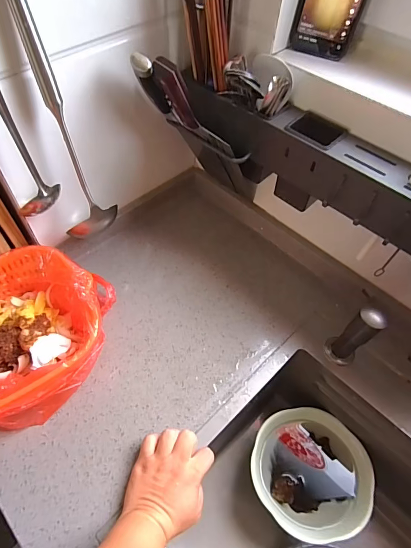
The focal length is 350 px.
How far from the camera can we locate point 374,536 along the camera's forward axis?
1.975ft

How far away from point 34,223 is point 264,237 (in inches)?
16.50

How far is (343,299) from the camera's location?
0.614 m

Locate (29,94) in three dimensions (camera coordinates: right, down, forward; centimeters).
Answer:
(-21.9, -22.1, 42.2)

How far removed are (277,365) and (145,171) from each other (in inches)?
15.71

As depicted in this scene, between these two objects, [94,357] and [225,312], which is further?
[225,312]

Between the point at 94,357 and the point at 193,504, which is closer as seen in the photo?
the point at 193,504

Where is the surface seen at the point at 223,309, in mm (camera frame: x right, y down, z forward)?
(30, 61, 589)

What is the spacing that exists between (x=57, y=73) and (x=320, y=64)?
339 mm

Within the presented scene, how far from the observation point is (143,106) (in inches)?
21.95

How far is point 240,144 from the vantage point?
52.9 cm

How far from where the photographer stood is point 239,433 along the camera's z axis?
0.651 m

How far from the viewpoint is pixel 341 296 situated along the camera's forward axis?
61.6 centimetres

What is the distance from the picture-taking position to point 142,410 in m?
0.482

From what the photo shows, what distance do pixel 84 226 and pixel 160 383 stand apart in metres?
0.274

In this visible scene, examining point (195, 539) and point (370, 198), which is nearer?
point (370, 198)

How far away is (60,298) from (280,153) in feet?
1.241

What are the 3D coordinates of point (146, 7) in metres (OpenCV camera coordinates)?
(-0.079, -0.350, 0.465)

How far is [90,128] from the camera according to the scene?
1.563 ft

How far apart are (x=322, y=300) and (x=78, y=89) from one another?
1.619ft

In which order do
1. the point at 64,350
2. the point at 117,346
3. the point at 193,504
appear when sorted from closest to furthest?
the point at 193,504, the point at 64,350, the point at 117,346

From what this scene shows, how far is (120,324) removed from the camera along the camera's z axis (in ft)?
1.837

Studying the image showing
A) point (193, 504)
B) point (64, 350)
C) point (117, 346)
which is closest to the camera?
point (193, 504)
